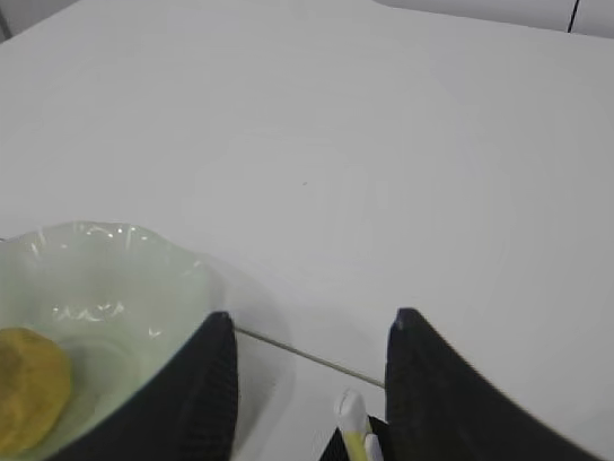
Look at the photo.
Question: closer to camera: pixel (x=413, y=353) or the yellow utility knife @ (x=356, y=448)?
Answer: Pixel (x=413, y=353).

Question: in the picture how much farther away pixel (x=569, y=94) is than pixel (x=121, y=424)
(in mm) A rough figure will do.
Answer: ~517 mm.

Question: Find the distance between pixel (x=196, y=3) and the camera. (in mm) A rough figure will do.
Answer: ~828 mm.

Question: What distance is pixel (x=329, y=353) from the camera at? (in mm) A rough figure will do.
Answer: ~386 mm.

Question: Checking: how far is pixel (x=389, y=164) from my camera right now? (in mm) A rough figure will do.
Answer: ~528 mm.

